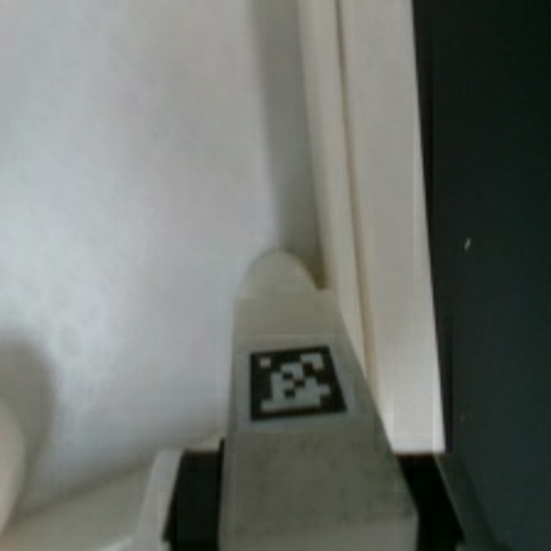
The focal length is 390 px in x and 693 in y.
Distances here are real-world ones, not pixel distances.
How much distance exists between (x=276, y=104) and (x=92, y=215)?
0.068 metres

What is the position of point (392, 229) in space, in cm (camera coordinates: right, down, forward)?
(3.5, -0.7, 12.0)

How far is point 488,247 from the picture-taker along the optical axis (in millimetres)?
154

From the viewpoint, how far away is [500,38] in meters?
0.142

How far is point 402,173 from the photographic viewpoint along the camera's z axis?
11.7 cm

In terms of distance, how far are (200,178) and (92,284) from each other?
4.4 centimetres

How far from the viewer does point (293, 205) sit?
0.141 meters

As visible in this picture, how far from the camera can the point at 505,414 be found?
0.544 ft

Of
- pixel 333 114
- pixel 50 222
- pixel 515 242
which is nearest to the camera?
pixel 333 114

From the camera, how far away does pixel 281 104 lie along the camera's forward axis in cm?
13.6

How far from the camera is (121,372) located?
0.474ft

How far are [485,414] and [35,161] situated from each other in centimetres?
18.1

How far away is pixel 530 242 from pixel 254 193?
0.110m

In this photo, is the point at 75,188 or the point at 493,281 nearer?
the point at 75,188

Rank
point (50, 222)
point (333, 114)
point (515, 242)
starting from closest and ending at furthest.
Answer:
point (333, 114)
point (50, 222)
point (515, 242)

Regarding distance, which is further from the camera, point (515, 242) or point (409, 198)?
point (515, 242)

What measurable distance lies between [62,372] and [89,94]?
0.058m

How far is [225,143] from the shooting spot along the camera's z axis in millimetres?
136

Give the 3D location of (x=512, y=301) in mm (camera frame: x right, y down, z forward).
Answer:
(95, 7, 158)

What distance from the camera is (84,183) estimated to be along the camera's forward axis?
0.438 ft

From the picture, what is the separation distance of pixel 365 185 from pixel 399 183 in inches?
0.41

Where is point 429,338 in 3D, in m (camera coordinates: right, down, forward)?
(0.049, 0.012, 0.127)

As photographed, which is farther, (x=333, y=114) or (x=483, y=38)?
(x=483, y=38)
